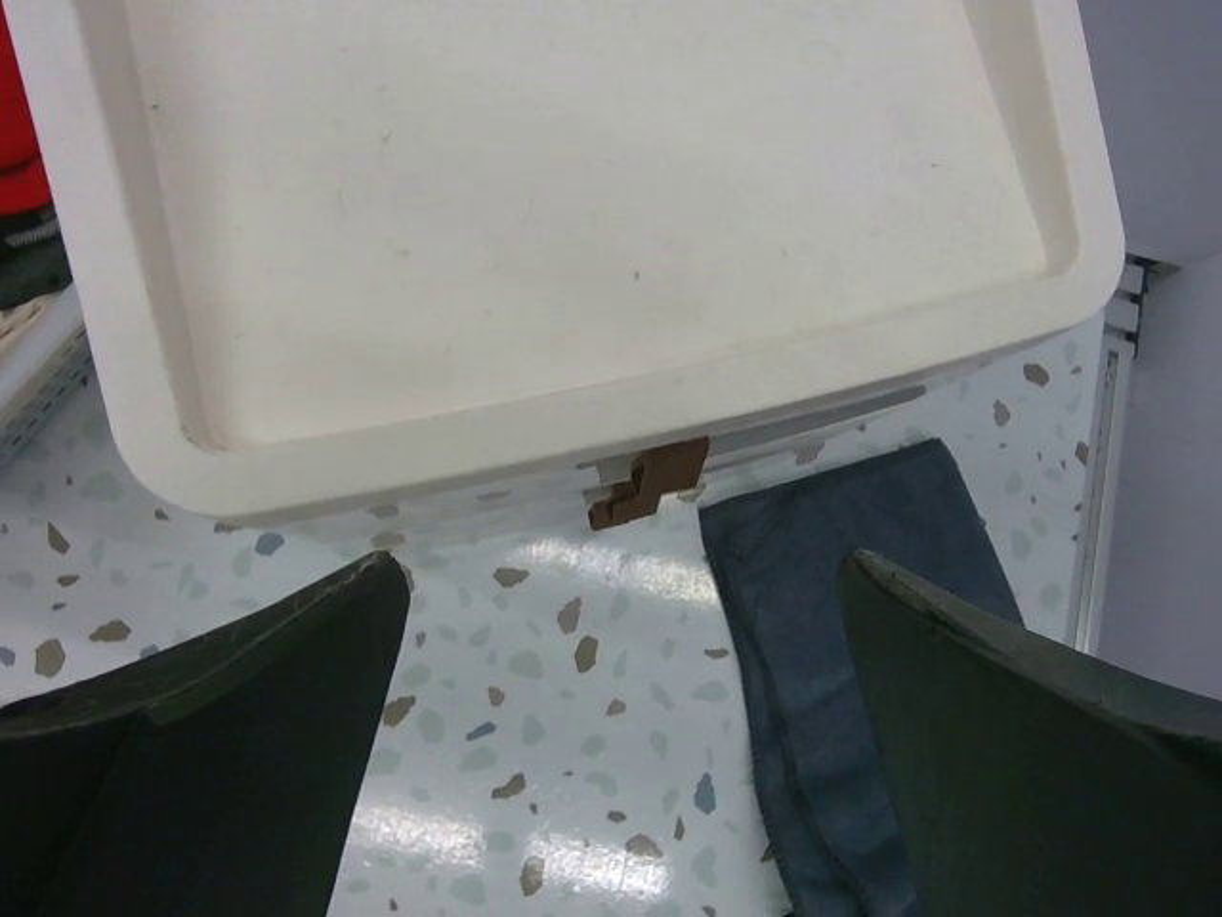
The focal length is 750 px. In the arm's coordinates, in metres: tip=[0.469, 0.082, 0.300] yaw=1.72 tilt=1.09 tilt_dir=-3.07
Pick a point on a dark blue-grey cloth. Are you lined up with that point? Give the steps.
Dark blue-grey cloth: pixel (778, 543)
Spot straight below the gripper: (551, 603)
Error right in the picture: about 0.128 m
Error up in the picture: about 0.034 m
Picture right, in the arm's axes = (cos(yaw), sin(yaw)) = (cos(1.72), sin(1.72)) = (-0.149, 0.989)
Picture up, in the arm's axes = (-sin(yaw), cos(yaw)) = (-0.989, -0.149)
Move = error right * picture right + error up * picture up = 0.128 * (-0.149, 0.989) + 0.034 * (-0.989, -0.149) = (-0.053, 0.122) m
Goal = tip + move = (0.469, 0.082) + (-0.053, 0.122) = (0.416, 0.204) m
Distance to move = sqrt((-0.053)^2 + 0.122^2) = 0.133 m
Lined up (within 0.02 m)? 0.133 >= 0.02, so no
